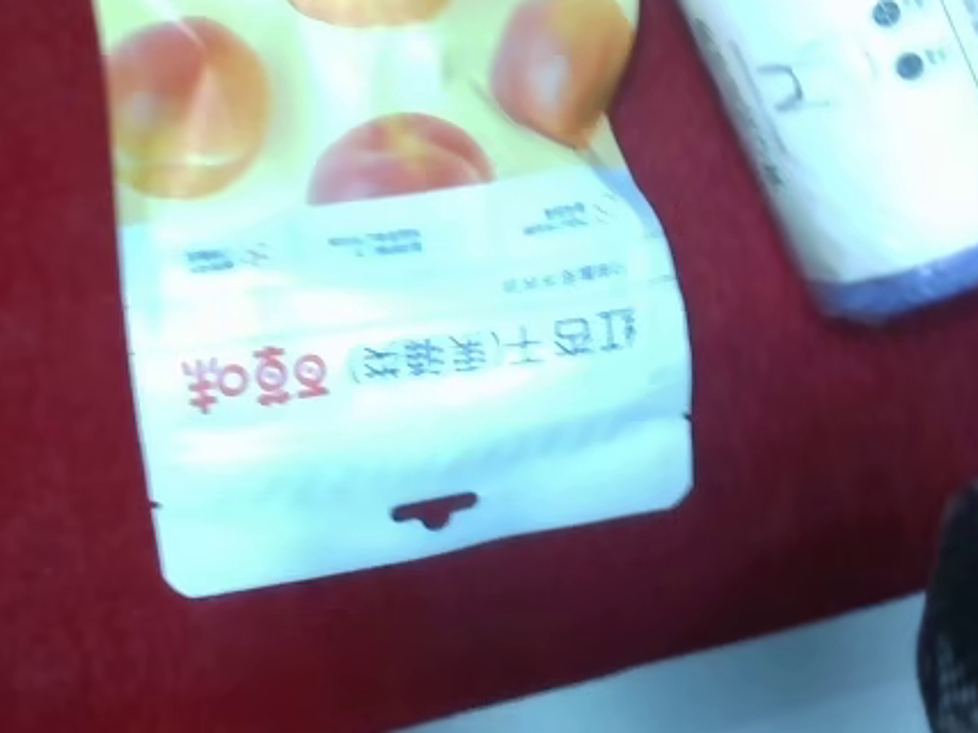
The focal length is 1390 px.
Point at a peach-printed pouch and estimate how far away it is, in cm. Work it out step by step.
Location: (406, 305)
Opposite edges: (115, 174), (606, 119)
Apparent size = sqrt((606 - 115)**2 + (174 - 119)**2) = 494 px
Actual size ~ 12.5 cm
Distance = focal length * actual size / apparent size = 1390 * 12.5 / 494 = 35.2 cm
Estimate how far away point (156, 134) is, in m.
0.341
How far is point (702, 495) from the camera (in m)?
0.363
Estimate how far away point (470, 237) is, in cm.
33.7
